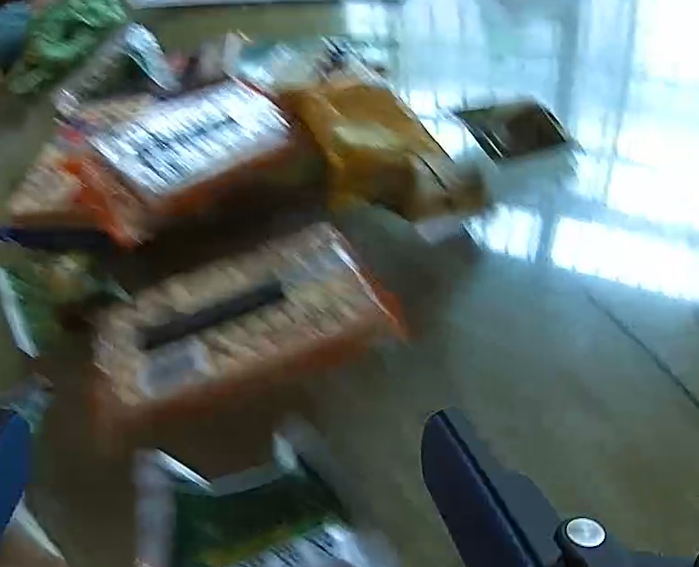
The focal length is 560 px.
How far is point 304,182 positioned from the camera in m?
0.290

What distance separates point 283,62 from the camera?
0.331m

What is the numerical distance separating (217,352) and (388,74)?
0.811 feet

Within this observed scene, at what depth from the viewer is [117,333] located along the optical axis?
0.201 meters

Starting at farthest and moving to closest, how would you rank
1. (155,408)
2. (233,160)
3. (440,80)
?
(440,80) > (233,160) > (155,408)

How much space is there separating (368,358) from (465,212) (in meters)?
0.073

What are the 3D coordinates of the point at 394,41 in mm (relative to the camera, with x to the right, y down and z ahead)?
(39, -176, 387)

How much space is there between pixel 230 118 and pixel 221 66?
0.263 feet

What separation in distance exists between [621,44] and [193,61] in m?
0.325

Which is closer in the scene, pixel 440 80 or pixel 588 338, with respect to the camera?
pixel 588 338

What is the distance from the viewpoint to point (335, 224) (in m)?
0.289

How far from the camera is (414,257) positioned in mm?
271

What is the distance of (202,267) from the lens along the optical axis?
27.9cm

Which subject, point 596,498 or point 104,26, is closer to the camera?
point 596,498

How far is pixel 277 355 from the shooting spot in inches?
7.57

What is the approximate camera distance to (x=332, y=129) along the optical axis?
25.5 cm

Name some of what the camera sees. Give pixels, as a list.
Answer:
- green-and-white foil snack packet (260,556)
- round glass-topped table (592,413)

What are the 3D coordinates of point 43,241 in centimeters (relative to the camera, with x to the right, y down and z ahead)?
(-14.0, -1.9, 23.0)
